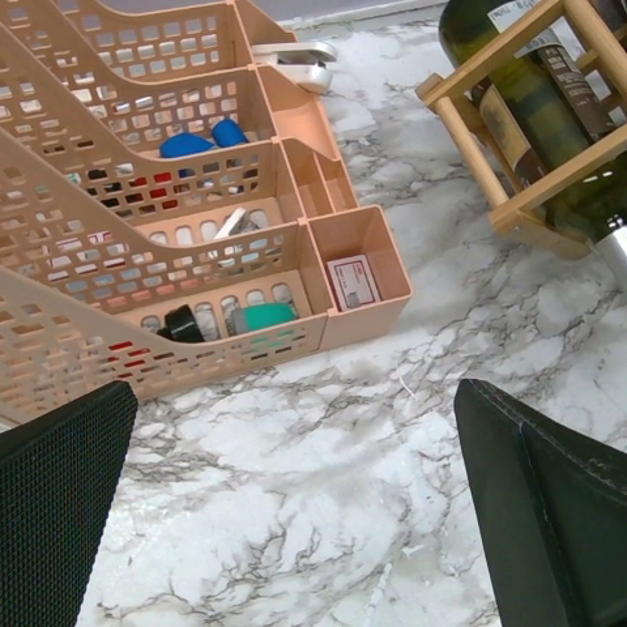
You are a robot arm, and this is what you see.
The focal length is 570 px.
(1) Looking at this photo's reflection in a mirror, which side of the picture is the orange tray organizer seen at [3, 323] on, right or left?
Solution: right
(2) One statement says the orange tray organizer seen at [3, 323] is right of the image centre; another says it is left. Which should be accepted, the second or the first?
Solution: the second
